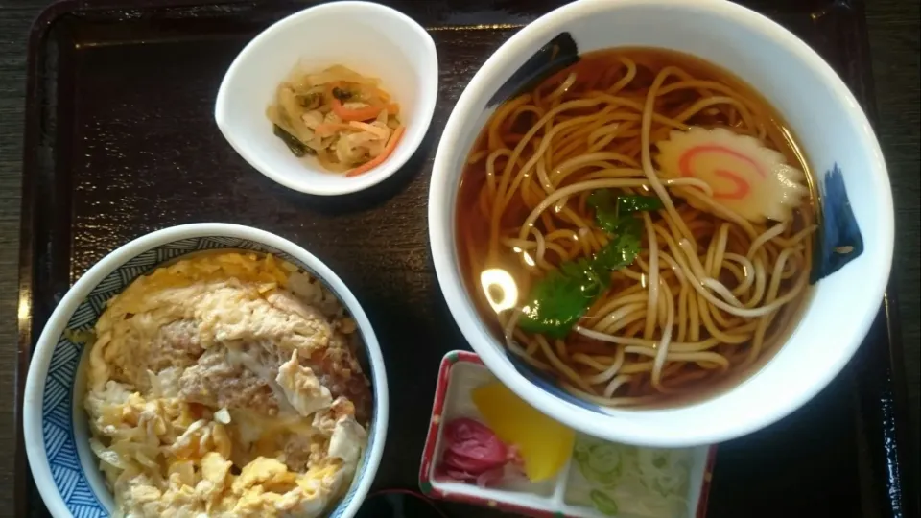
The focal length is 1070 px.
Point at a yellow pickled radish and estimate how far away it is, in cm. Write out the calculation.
Location: (525, 431)
Edge pixels: (478, 387), (562, 465)
Size in pixels = sqrt((562 - 478)**2 + (465 - 387)**2) = 115 px
Real size ~ 5.2 cm
Depth = focal length * real size / size in pixels = 1070 * 5.2 / 115 = 48.4 cm
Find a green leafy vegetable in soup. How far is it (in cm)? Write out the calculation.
Location: (589, 271)
Edge pixels: (535, 331), (643, 197)
Size in pixels = sqrt((643 - 535)**2 + (331 - 197)**2) = 172 px
Real size ~ 7.3 cm
Depth = focal length * real size / size in pixels = 1070 * 7.3 / 172 = 45.4 cm
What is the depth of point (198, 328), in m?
0.469
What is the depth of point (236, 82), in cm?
49.7
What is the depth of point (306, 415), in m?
0.464
